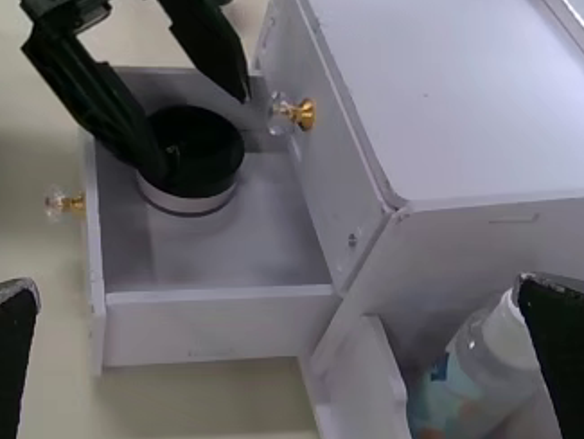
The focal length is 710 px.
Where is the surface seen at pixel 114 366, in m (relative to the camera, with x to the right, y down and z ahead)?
(-0.074, 0.061, 0.289)

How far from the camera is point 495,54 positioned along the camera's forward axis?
0.312m

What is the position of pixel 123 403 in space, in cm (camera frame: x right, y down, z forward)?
(-7.0, 7.7, 28.6)

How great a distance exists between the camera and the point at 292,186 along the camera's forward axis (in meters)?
0.370

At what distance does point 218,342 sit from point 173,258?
0.176ft

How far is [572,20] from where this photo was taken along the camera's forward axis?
0.337 meters

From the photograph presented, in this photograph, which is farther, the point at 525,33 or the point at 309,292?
the point at 525,33

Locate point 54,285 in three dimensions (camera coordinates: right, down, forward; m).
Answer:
(-0.108, 0.030, 0.313)

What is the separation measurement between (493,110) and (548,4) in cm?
10.3

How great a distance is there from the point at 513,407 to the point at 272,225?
6.06 inches

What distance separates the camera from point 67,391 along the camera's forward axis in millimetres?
283

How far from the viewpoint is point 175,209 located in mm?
336

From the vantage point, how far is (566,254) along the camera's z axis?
0.277m

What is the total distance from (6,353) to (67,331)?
227mm

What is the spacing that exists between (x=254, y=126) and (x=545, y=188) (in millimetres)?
163

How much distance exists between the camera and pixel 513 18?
337mm

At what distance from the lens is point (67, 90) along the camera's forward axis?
0.278 m

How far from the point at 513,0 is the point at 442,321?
163 millimetres

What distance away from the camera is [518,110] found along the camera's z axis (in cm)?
28.6

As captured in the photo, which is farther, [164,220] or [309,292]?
[164,220]
